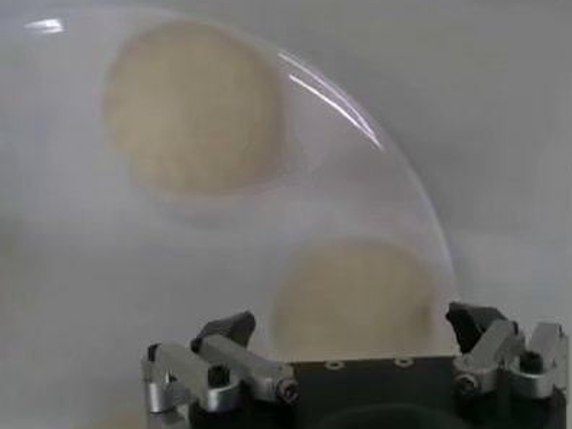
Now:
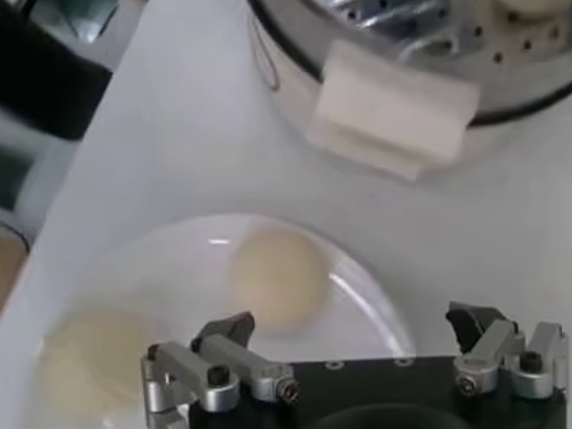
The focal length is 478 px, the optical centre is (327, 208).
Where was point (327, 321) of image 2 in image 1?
[294, 188]
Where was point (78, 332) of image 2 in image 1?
out of view
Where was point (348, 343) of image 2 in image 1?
[332, 219]
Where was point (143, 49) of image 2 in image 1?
out of view
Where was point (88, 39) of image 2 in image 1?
out of view
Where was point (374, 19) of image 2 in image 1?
out of view
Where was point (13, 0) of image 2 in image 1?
out of view
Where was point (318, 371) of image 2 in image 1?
on the gripper
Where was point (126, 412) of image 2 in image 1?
out of view
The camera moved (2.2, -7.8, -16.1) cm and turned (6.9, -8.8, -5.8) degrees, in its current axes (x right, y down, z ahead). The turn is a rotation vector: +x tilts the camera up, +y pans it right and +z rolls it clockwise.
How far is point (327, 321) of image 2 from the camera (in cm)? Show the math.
In image 1: (294, 188)
Lens distortion: small
With the camera's turn undone = (294, 188) rotated by (-6.9, 8.8, 5.8) degrees = (367, 246)
Disparity in y = 246 - 321 = -75 px
Pixels from centre = 246 - 208 = 38 px
Depth = (focal length · move down - pixels from centre · move ahead) / disparity = (478 · (-7.8) - 38 · (-16.1)) / (-75) = (-3728.4 - (-611.8)) / (-75) = -3116.6 / (-75) = 41.6 cm
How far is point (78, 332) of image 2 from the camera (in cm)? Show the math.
In image 1: out of view, so can't triangulate
Depth by eye ≈ 38.1 cm
